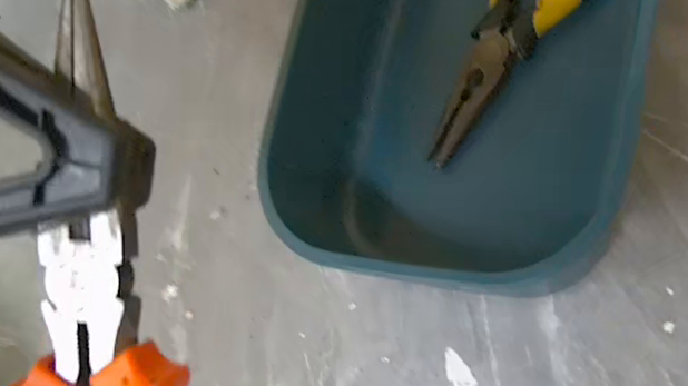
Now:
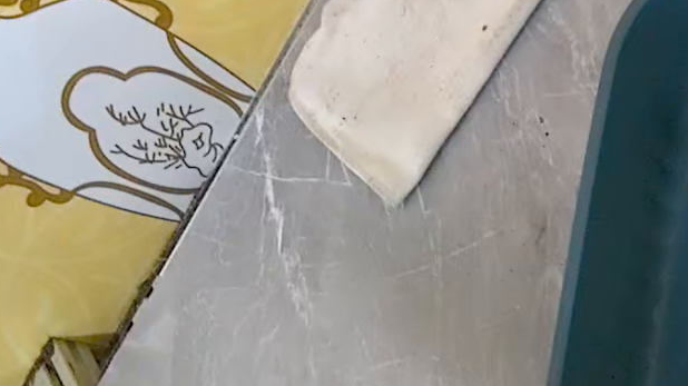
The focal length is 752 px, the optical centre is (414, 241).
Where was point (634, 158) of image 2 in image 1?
out of view
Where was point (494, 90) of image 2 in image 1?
out of view
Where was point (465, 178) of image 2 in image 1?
out of view
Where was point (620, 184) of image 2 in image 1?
out of view
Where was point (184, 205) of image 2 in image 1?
out of view
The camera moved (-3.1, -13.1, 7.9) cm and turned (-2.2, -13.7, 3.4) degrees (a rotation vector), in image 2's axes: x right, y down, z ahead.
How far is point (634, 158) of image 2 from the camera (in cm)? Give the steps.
Same point in image 1: out of view, so can't triangulate
Depth by eye ≈ 29.8 cm
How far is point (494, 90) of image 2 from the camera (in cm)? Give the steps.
Same point in image 1: out of view, so can't triangulate
Depth by eye ≈ 38.9 cm
